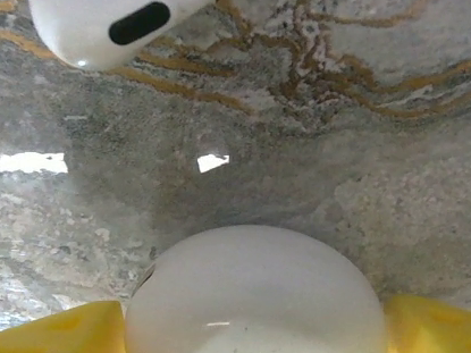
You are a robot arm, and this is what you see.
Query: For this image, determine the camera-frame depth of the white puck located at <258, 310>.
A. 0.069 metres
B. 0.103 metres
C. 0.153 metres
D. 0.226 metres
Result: A
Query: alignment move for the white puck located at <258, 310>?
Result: Right: 0.000 metres; up: 0.020 metres
